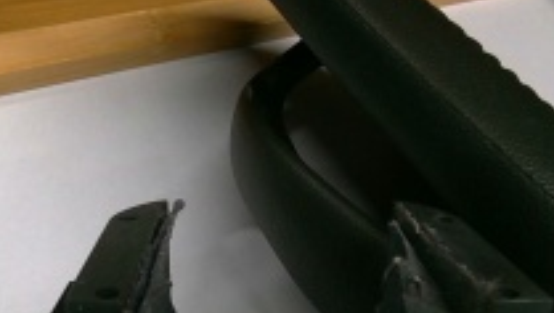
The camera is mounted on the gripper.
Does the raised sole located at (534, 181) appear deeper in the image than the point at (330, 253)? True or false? false
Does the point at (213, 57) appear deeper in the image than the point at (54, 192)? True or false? true
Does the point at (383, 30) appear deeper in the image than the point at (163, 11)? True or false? false
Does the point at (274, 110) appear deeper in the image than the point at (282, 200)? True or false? true
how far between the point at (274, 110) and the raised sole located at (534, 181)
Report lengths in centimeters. The straight-line distance between the point at (274, 110) and the raised sole located at (534, 181) is 8.2cm.
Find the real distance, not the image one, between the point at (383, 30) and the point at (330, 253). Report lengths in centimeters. The direct distance between the point at (383, 30) and the point at (330, 253) works out to 5.7cm.
